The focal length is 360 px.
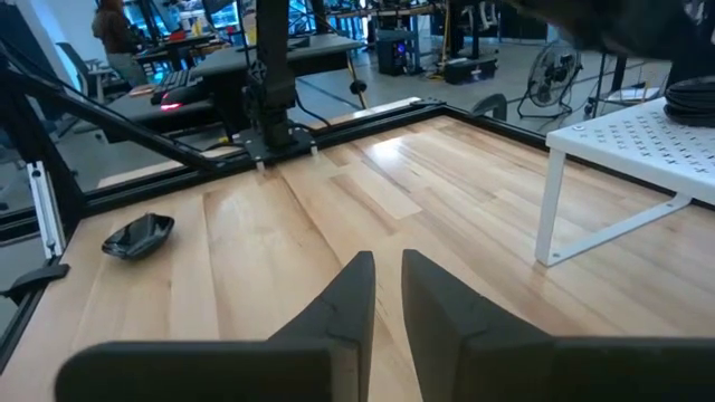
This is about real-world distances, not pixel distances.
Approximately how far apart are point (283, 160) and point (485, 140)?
378 mm

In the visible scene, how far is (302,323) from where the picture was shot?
6.3 centimetres

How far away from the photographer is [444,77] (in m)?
4.588

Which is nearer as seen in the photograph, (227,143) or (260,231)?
(260,231)

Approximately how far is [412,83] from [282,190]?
4.414m

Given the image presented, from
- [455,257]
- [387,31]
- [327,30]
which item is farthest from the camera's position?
[387,31]

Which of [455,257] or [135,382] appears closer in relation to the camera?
[135,382]

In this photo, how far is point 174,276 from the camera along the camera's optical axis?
429 mm

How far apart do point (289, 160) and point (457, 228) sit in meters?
0.376

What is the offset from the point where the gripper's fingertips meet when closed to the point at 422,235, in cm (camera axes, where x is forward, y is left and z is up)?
(32.5, -7.1, -1.9)

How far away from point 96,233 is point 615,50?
66.1 cm

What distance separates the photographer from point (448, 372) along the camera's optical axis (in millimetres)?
68

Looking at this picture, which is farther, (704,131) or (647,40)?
(704,131)

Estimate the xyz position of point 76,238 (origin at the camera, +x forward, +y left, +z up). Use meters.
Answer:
(0.544, 0.420, -0.052)

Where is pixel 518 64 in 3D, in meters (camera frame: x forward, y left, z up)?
(4.637, -2.119, 1.796)

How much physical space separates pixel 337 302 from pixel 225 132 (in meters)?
1.040

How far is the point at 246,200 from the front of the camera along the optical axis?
1.888 feet

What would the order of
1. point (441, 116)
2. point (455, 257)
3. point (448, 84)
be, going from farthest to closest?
point (448, 84), point (441, 116), point (455, 257)

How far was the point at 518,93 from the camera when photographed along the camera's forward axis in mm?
3676

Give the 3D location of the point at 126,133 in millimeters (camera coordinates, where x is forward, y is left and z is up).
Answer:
(589, 372, 115)

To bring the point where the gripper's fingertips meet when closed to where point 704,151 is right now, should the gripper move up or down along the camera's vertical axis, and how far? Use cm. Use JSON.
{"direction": "up", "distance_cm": 5.4}

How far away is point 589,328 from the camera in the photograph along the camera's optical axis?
295 mm

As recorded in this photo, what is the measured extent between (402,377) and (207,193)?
0.468 m

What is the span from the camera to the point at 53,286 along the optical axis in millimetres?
446

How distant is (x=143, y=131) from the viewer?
0.601 metres

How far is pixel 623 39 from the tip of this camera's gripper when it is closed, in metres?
0.231

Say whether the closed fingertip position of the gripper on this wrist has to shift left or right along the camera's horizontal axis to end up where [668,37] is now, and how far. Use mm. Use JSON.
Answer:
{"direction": "right", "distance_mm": 180}
